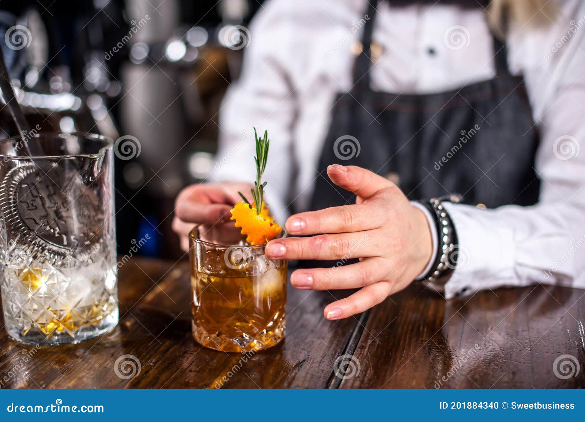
Before the grasp: does the amber cocktail drink fit within a 4 centimeters grip aperture?
a) Yes b) No
=> b
open gripper how much for the orange peel garnish?
a) 1.8 centimeters b) 2.9 centimeters
=> b
Hey, which is nearer the camera, the orange peel garnish or the black beaded bracelet?
a) the black beaded bracelet b) the orange peel garnish
=> b
How long is the black beaded bracelet, as best you can tell?
a) 3.3 centimeters b) 1.6 centimeters c) 7.2 centimeters d) 0.7 centimeters
=> c
